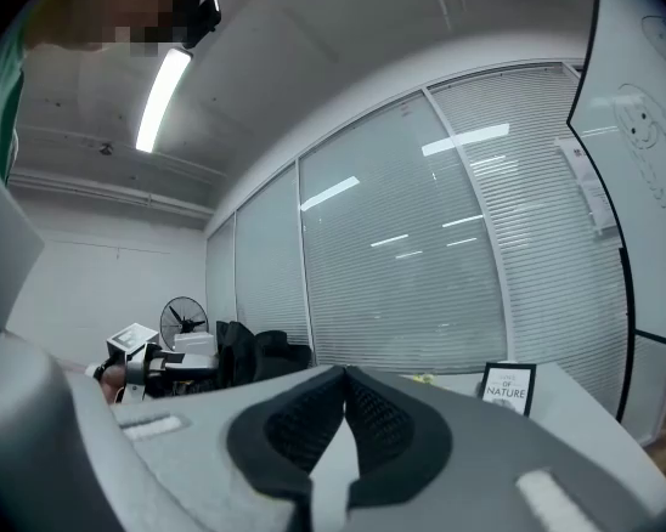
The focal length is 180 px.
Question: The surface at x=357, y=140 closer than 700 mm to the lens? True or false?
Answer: false

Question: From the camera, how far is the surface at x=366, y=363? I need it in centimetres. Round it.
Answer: The camera is 93 cm from the surface at x=366, y=363.

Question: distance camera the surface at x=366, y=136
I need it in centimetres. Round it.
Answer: It's 110 cm away.

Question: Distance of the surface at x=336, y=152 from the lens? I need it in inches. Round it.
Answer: Close to 49 in.

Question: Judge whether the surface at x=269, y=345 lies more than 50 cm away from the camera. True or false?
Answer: true

